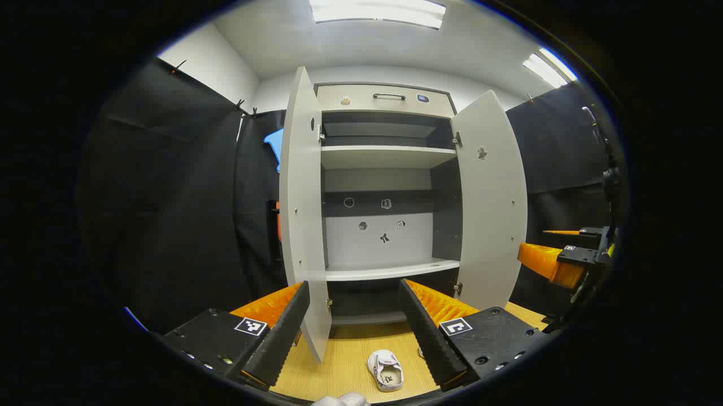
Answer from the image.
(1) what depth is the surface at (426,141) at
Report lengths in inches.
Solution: 32.1
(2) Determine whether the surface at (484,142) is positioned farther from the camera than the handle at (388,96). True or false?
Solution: False
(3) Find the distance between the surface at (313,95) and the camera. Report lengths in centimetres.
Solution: 39.4
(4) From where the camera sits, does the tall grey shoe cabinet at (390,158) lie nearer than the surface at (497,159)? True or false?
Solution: False
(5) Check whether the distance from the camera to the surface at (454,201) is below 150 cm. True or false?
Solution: True
